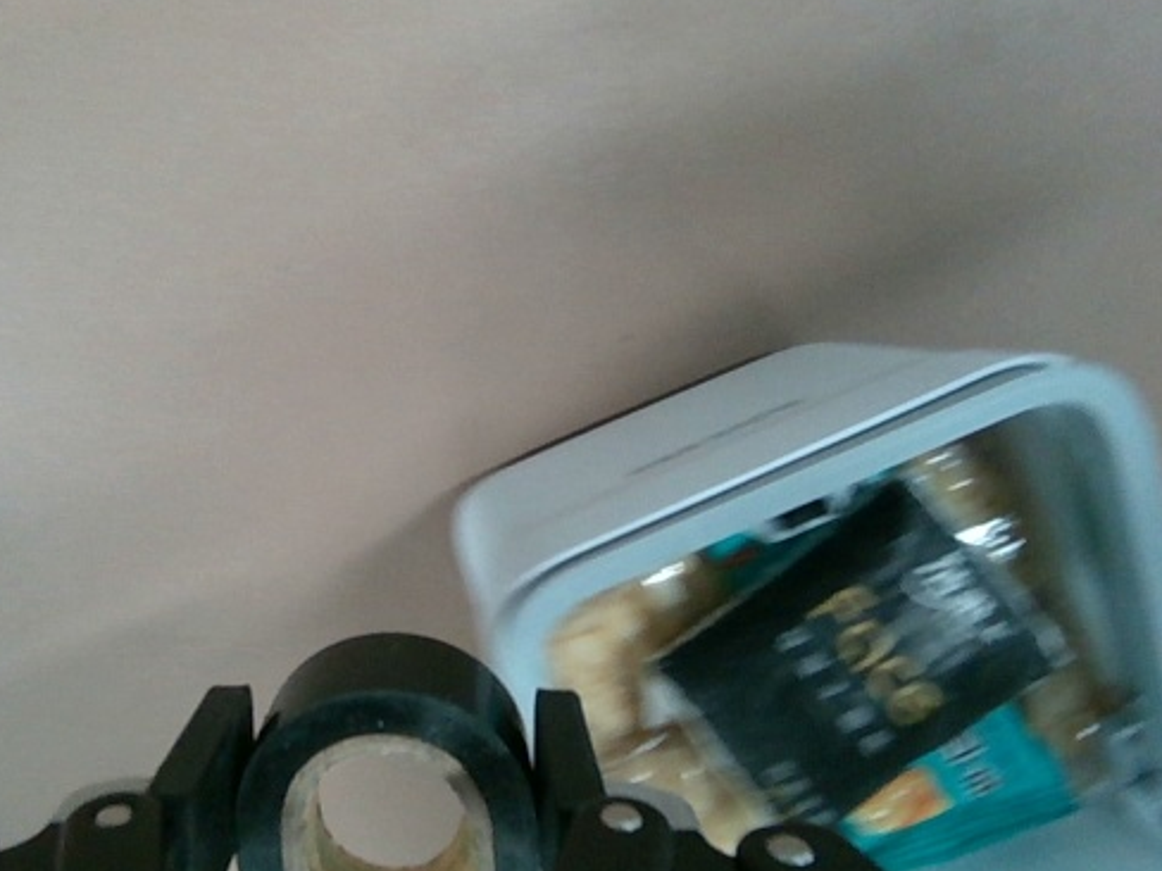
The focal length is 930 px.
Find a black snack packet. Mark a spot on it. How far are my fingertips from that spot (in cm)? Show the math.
Where the fingertips would meet: at (390, 777), depth ≈ 16.4 cm
Black snack packet: at (872, 650), depth ≈ 20.0 cm
Ahead = object depth - fingertip depth = 20.0 - 16.4 = 3.6 cm
Right of the fingertips ≈ 10.3 cm
Down from the fingertips ≈ -1.4 cm
Distance = √(ahead² + right² + down²) = √(3.6² + 10.3² + (-1.4)²) = 11.0 cm
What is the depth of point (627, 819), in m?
0.12
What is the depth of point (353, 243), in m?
0.29
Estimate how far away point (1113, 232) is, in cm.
31.8
